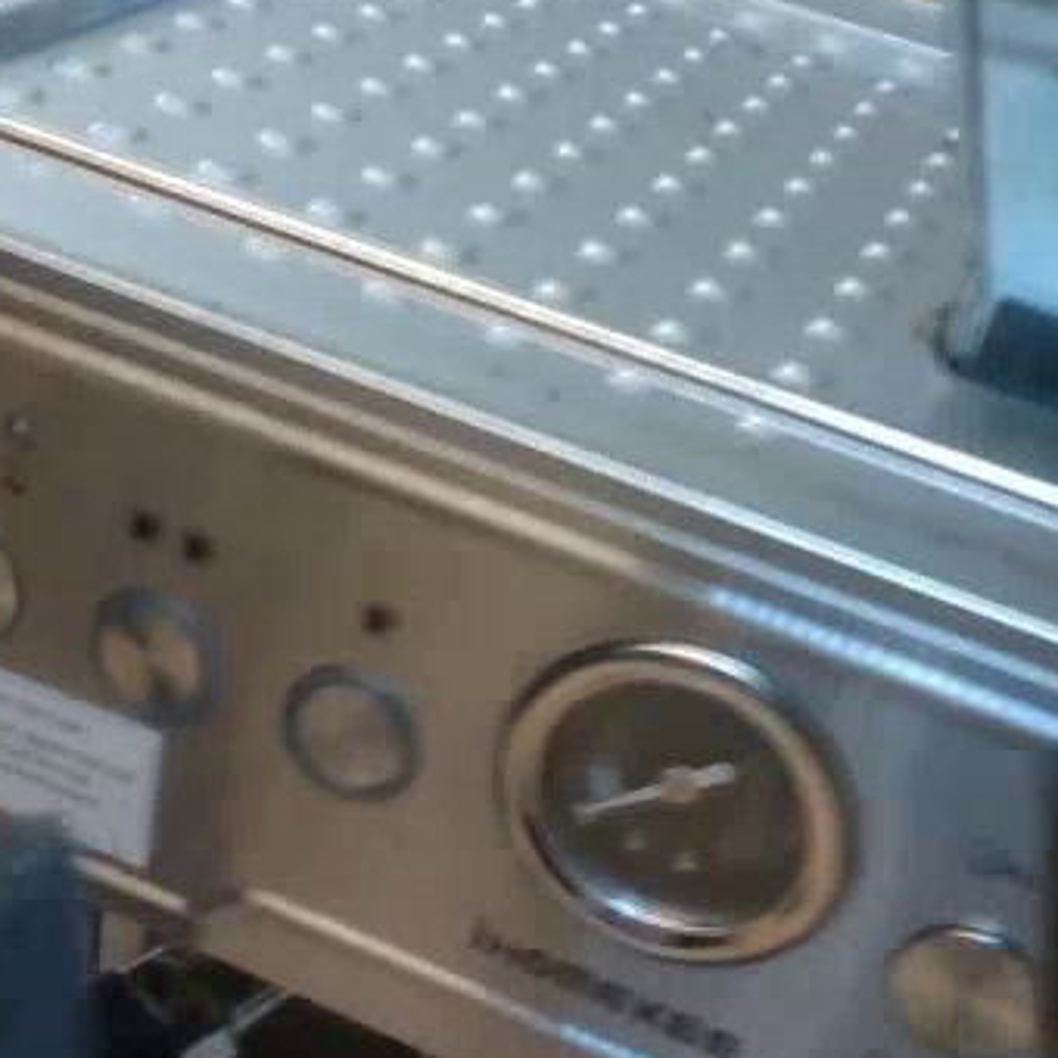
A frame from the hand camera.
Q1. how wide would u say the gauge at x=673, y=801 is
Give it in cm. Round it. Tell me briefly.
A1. Just about 4 centimetres.

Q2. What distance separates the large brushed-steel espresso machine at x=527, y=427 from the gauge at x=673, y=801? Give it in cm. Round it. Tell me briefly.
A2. About 5 centimetres apart.

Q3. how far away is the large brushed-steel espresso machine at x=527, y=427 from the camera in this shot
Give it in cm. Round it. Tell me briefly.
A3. 23 centimetres from the camera.

